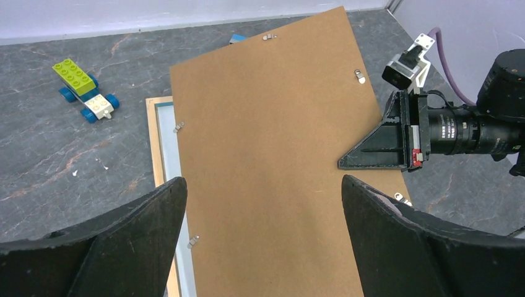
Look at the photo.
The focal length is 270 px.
Along the approach direction, how far must the gripper still advance to reach the small metal clip at (361,80)?
about 22.7 cm
Please report the distance between the lens and the brown board at (276,108).
about 39.1 cm
You're trying to reach the small metal clip at (361,80). Move left or right?
right
